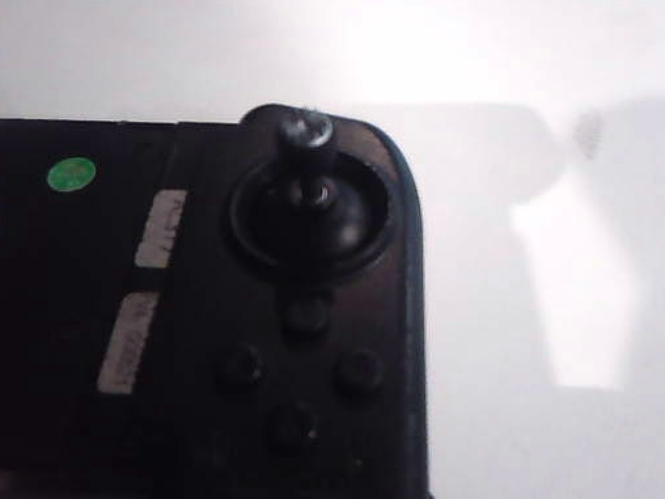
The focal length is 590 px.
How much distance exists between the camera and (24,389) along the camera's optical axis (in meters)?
0.101

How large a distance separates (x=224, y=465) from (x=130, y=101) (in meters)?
0.132

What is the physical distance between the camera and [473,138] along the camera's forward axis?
16.7 cm

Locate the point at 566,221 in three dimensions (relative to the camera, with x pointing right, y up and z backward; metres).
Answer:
(0.059, 0.007, -0.150)

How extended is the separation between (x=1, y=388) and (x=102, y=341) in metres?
0.018

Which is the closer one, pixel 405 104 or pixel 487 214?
pixel 487 214

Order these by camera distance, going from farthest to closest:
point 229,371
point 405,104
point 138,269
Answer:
point 405,104 > point 138,269 > point 229,371

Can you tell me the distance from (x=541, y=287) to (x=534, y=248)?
0.011 meters

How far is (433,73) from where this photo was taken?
0.597 feet

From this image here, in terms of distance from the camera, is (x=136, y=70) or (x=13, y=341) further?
(x=136, y=70)

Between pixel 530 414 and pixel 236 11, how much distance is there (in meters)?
0.157

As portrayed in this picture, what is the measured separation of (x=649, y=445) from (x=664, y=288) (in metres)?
0.039

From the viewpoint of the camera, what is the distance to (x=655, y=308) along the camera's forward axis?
13.6 centimetres

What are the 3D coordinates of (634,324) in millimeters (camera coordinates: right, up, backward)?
(69, -17, -134)

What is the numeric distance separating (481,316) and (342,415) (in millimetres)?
63

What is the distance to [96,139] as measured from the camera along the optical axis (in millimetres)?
135

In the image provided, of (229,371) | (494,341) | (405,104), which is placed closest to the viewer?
(229,371)

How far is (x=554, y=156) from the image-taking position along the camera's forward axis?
0.531 ft

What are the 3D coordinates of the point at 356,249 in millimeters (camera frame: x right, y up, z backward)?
(4, 0, -99)

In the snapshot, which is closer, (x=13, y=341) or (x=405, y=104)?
(x=13, y=341)

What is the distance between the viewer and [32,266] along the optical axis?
11.5 centimetres

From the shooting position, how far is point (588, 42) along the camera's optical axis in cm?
18.7

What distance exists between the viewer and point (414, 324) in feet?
0.306
